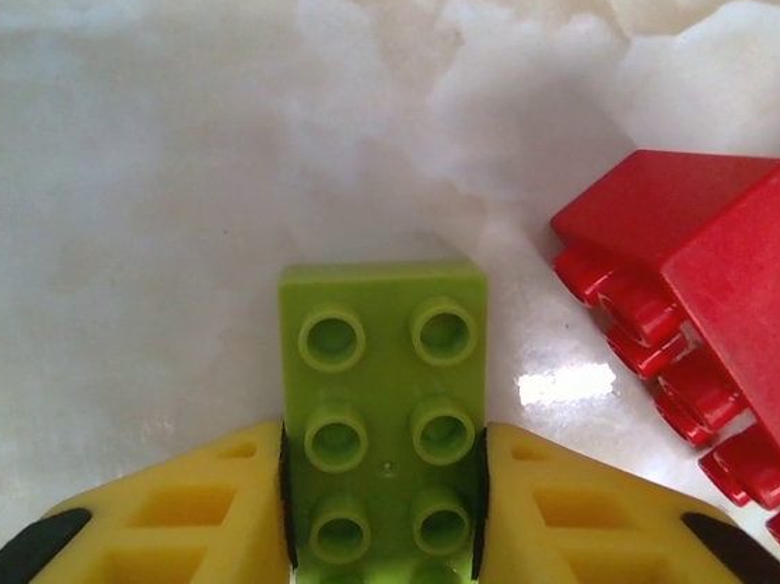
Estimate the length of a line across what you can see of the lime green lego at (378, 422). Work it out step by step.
Physical size ≈ 3.1 cm
Edges: (286, 422), (483, 422)
Size in the image = 483 - 286 = 197 px
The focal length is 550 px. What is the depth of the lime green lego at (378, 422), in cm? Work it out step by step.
Depth = focal length × physical size / size in the image = 550 × 3.1 / 197 = 8.7 cm
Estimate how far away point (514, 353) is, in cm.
9.6
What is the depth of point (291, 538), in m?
0.08
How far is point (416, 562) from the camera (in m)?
0.09
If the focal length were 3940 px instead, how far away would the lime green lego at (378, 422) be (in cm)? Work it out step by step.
Depth = focal length × physical size / size in the image = 3940 × 3.1 / 197 = 62.0 cm
